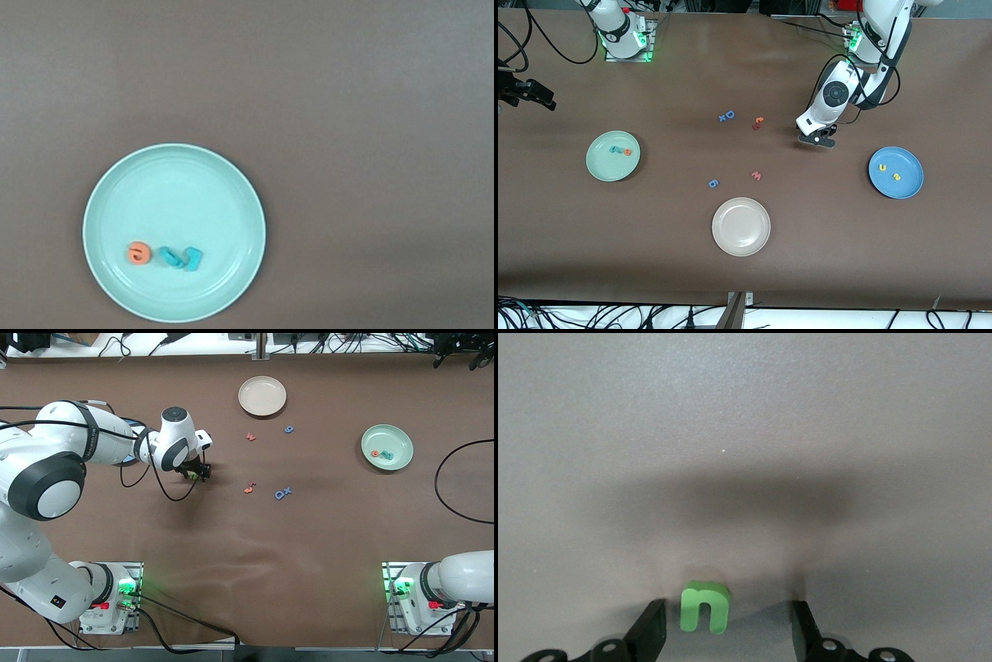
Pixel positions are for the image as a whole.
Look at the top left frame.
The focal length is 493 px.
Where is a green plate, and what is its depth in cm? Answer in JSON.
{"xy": [172, 193], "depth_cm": 54.6}
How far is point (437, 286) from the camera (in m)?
0.560
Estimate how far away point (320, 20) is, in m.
0.517
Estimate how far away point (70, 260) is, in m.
0.568
